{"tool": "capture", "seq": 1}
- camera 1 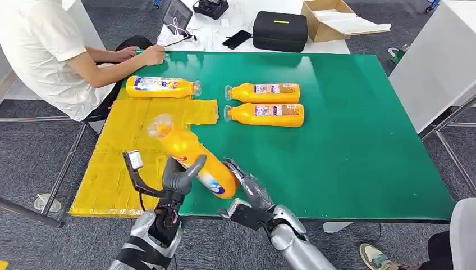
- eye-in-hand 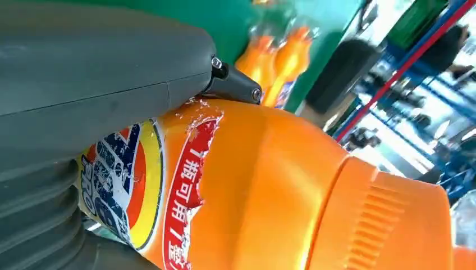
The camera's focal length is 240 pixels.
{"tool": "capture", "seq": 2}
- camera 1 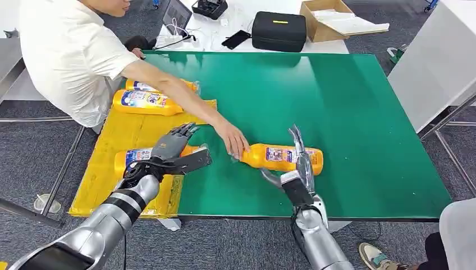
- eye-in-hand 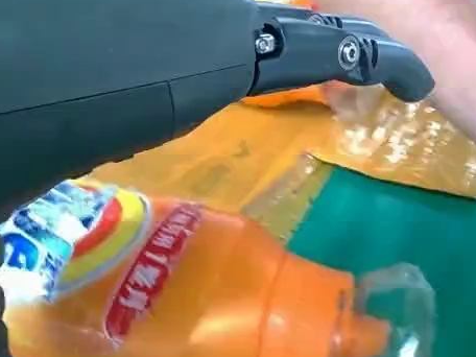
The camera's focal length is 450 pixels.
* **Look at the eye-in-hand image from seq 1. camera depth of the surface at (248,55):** 16.1 in
